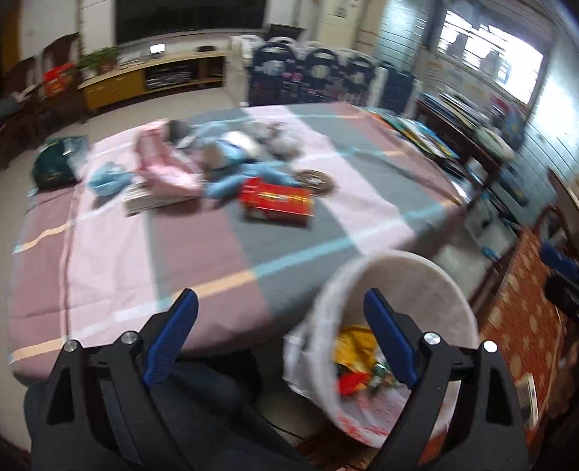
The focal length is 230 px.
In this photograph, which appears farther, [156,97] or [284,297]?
[156,97]

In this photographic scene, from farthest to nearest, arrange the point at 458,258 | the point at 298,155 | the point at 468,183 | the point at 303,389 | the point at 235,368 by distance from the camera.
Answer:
the point at 458,258
the point at 468,183
the point at 298,155
the point at 235,368
the point at 303,389

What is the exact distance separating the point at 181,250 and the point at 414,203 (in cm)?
43.7

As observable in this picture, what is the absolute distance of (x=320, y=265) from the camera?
0.30 m

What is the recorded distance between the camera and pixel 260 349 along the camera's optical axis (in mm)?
310

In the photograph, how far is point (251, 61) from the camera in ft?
3.88

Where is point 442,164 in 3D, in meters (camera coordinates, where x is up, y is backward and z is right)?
(0.216, -0.576, 0.479)

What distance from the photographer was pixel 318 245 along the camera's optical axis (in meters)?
0.32

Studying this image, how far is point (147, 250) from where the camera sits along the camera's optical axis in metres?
0.27

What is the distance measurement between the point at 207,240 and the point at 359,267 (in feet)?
0.68

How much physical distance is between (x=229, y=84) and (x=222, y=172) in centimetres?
186.9

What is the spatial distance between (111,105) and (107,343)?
2.47 metres

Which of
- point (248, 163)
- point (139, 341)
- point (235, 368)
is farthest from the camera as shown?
point (248, 163)

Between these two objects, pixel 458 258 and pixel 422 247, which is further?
pixel 458 258

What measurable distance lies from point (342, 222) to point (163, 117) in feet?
5.80

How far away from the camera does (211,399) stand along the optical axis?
6.96 inches

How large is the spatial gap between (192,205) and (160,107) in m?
1.88

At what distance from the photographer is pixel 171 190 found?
295mm

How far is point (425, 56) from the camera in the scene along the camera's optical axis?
2297 millimetres

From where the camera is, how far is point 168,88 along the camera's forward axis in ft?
5.78

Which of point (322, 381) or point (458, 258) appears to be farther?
point (458, 258)

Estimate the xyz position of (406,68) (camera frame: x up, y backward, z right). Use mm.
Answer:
(1936, -1923, 1407)

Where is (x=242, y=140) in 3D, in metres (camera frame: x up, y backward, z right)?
(0.179, -0.404, -0.088)
